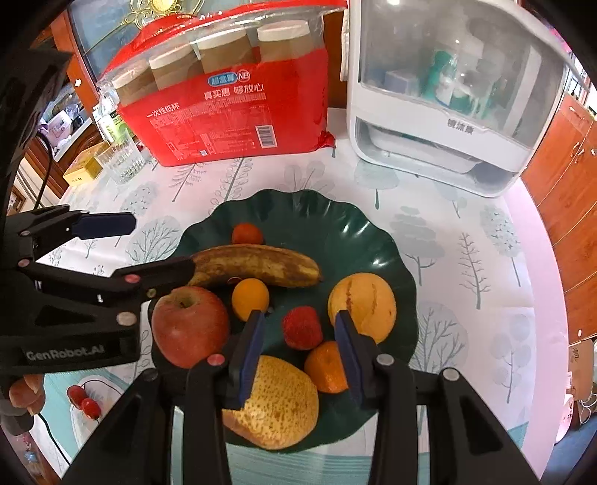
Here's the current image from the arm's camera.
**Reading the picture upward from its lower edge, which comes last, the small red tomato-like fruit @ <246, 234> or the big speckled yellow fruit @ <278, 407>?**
The small red tomato-like fruit.

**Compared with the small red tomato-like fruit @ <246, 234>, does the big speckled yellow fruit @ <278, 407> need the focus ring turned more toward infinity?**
No.

